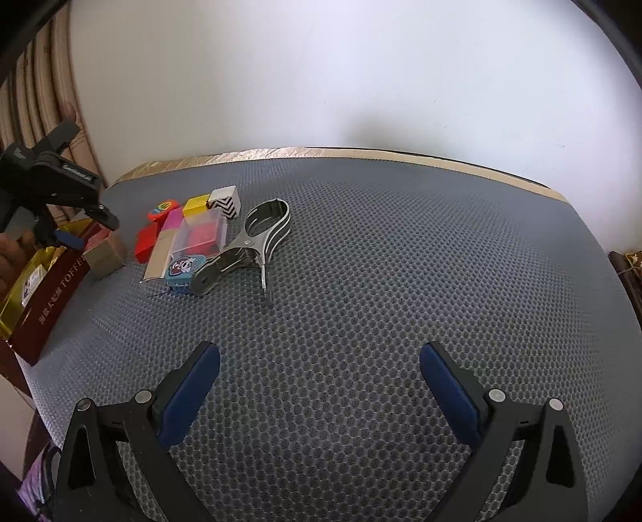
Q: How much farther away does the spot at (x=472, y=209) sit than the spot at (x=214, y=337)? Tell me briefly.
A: My estimate is 3 in.
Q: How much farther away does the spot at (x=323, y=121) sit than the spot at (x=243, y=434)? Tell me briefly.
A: My estimate is 13 in.
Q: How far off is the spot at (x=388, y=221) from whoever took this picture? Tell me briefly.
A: Roughly 8 in from the viewpoint.
